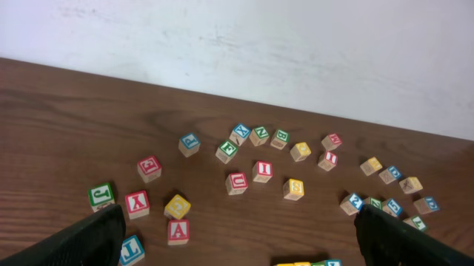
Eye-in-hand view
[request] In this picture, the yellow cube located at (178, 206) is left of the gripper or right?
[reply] left
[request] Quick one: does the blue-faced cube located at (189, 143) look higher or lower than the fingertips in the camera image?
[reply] higher
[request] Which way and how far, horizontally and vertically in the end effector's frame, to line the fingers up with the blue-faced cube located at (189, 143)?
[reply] left 9 centimeters, then down 15 centimeters
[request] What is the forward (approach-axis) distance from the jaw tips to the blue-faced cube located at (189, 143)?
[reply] 33 centimeters
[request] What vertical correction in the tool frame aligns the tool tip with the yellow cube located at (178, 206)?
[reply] down 20 centimeters
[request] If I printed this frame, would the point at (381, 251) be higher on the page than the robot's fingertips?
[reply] no
